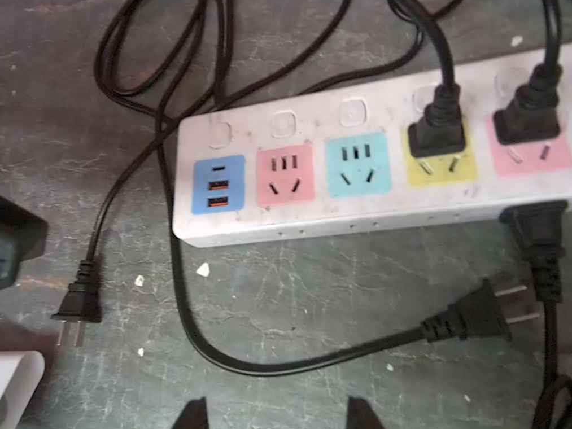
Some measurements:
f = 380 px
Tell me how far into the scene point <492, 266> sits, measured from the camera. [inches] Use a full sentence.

Relative to the camera, point <492, 266> sits at a depth of 8.2 in.

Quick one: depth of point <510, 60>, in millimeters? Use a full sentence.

Along the camera's viewing axis, point <510, 60> is 205 mm out.

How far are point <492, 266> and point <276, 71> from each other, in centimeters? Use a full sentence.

As the crow flies, point <492, 266> to point <276, 71> is 18.2 cm.

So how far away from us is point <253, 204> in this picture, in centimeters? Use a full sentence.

From the viewpoint of this photo, point <253, 204> is 22.1 cm away.

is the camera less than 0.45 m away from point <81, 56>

Yes

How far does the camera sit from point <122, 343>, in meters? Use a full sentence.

From where the picture was taken, point <122, 343> is about 0.251 m away.

